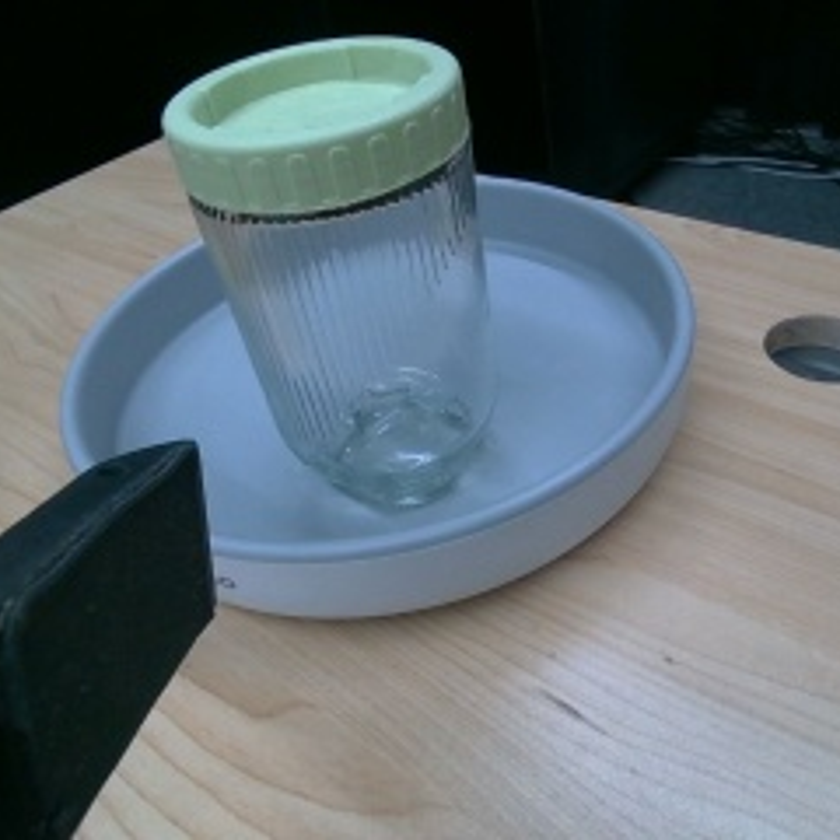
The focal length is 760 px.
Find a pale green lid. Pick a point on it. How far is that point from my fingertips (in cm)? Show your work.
Where the fingertips would meet: pixel (545, 464), depth ≈ 11.2 cm
Pale green lid: pixel (341, 134), depth ≈ 17.2 cm
Ahead = object depth - fingertip depth = 17.2 - 11.2 = 6.0 cm
Right of the fingertips ≈ -4.1 cm
Down from the fingertips ≈ -7.1 cm
Straight-line distance = √(ahead² + right² + down²) = √(6.0² + (-4.1)² + (-7.1)²) = 10.2 cm
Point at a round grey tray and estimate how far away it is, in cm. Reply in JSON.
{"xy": [320, 558], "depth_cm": 21.6}
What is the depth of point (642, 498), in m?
0.281
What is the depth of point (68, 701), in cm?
6.4
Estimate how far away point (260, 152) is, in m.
0.172
